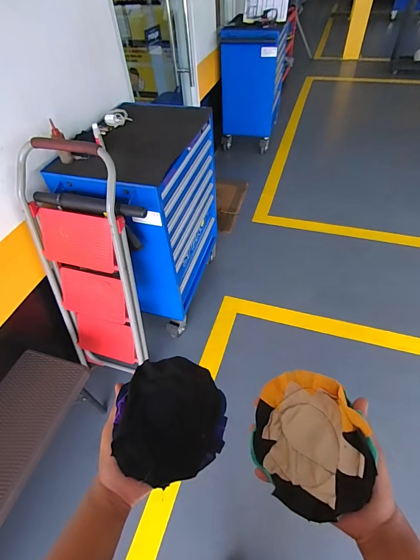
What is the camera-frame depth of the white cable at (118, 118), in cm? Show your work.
Edges: (105, 124), (127, 113)
Real size across the view ≈ 10.6 cm
Size in the image = √((127 − 105)² + (124 − 113)²) = 25 px
Focal length ≈ 310 px
Distance = focal length × real size / size in the image = 310 × 10.6 / 25 = 131.4 cm
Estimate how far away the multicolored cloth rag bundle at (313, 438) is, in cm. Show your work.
Edges: (313, 372), (313, 522)
Real size across the view ≈ 18.6 cm
Size in the image = 522 − 372 = 150 px
Distance = focal length × real size / size in the image = 310 × 18.6 / 150 = 38.4 cm
